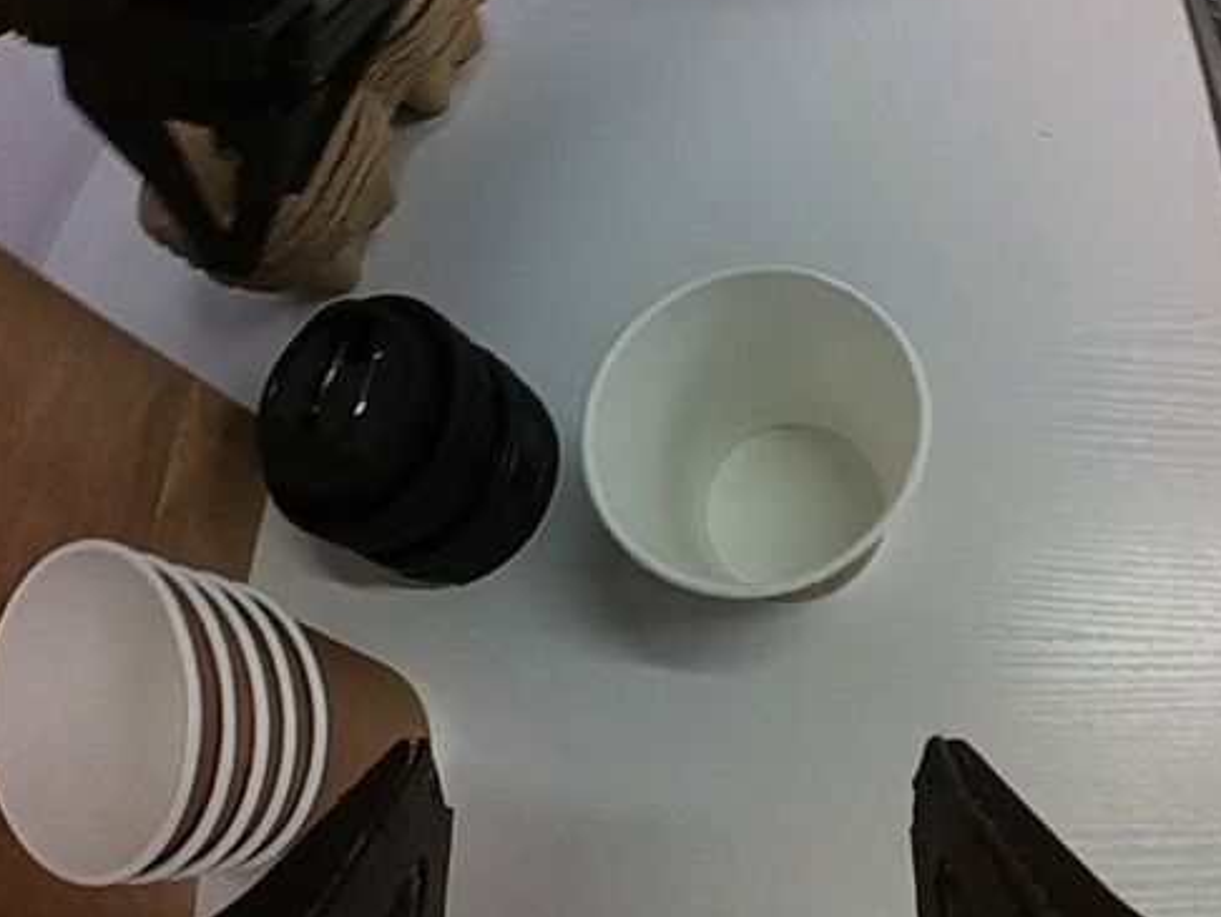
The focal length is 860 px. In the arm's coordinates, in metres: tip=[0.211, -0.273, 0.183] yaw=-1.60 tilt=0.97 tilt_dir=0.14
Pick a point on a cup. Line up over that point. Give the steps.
Cup: pixel (757, 405)
Spot straight below the gripper: (828, 781)
Gap right in the picture ≈ -0.015 m
Gap up in the picture ≈ 0.124 m
Picture right, in the arm's axes = (cos(yaw), sin(yaw)) = (cos(-1.60), sin(-1.60)) = (-0.029, -1.000)
Picture up, in the arm's axes = (-sin(yaw), cos(yaw)) = (1.000, -0.029)
Move = gap right × picture right + gap up × picture up = -0.015 × (-0.029, -1.000) + 0.124 × (1.000, -0.029) = (0.124, 0.011) m
New position = tip + move = (0.211, -0.273) + (0.124, 0.011) = (0.335, -0.262) m
Length of the move = √(0.124² + 0.011²) = 0.124 m
Already lined up (within 0.02 m)? 0.124 ≥ 0.02, so no
